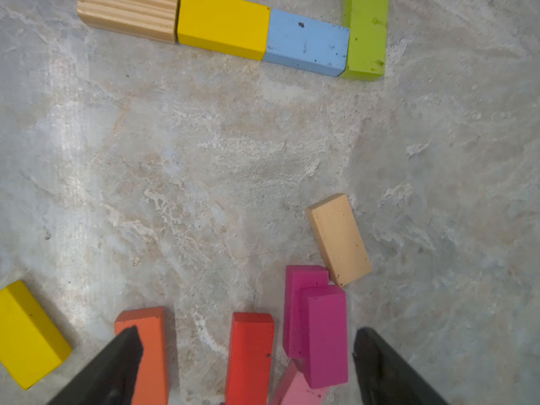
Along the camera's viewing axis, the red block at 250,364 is nineteen centimetres out.
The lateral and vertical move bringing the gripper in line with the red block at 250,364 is zero centimetres to the left and ten centimetres down.
